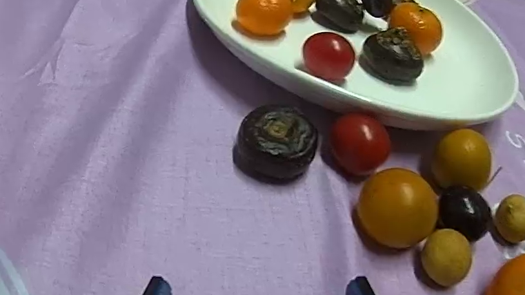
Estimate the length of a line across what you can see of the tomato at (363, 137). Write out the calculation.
Physical size: about 3.1 cm
Opposite edges: (335, 166), (379, 122)
Size in pixels = sqrt((379 - 335)^2 + (166 - 122)^2) = 62 px
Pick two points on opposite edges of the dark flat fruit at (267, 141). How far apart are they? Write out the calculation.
Physical size: about 3.8 cm
Opposite edges: (237, 132), (315, 155)
Size in pixels = sqrt((315 - 237)^2 + (155 - 132)^2) = 81 px
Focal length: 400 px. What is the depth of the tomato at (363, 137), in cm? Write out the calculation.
Depth = focal length * physical size / size in pixels = 400 * 3.1 / 62 = 20.0 cm
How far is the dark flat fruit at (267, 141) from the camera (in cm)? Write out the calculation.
Depth = focal length * physical size / size in pixels = 400 * 3.8 / 81 = 18.8 cm
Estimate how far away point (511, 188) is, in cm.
21.6
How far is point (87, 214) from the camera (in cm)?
15.7
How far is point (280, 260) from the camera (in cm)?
16.3
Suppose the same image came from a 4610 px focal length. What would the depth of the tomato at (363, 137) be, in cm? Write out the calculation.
Depth = focal length * physical size / size in pixels = 4610 * 3.1 / 62 = 230.5 cm
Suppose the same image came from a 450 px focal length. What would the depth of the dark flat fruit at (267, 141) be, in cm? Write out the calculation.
Depth = focal length * physical size / size in pixels = 450 * 3.8 / 81 = 21.1 cm
